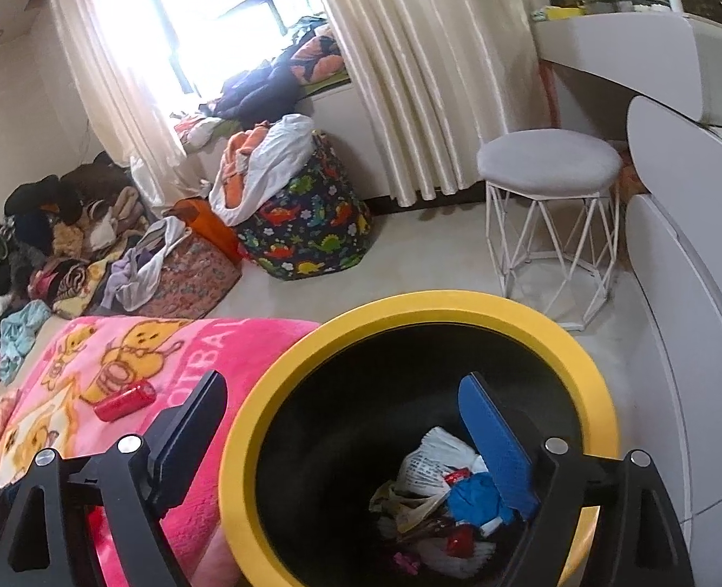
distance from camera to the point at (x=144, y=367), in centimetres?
37.5 centimetres.

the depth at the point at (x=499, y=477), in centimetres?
7.5 centimetres.

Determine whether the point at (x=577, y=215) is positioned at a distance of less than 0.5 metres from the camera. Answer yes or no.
No.

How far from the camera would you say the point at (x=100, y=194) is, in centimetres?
132.4 centimetres.

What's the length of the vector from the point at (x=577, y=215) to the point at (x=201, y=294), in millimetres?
1583 millimetres.

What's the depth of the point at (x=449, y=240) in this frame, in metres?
1.221 metres.

